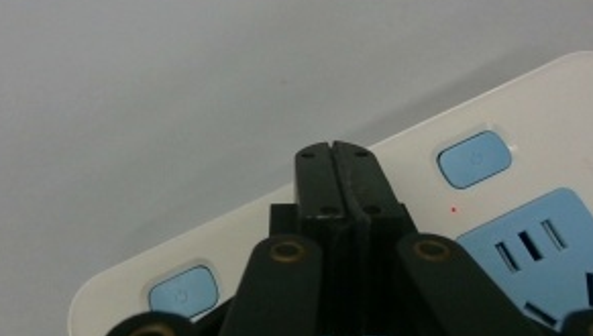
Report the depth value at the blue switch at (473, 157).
11.7 centimeters

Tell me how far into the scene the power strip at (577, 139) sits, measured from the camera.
11.6 centimeters

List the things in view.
Black gripper, white power strip, blue buttons, blue socket panel, red light, grey surface

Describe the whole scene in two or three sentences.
A black two-fingered gripper reaches in from the bottom of the view, its fingers closed together. Behind it, a white power strip with blue buttons and a blue socket panel lies at an angle on a plain grey surface. A small red light shows on the strip near one of the buttons.

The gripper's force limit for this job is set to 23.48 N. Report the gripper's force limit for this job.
The gripper's force limit is 23.48 N.

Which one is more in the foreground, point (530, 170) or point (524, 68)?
point (530, 170)

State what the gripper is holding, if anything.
Nothing visible; its fingers are closed.

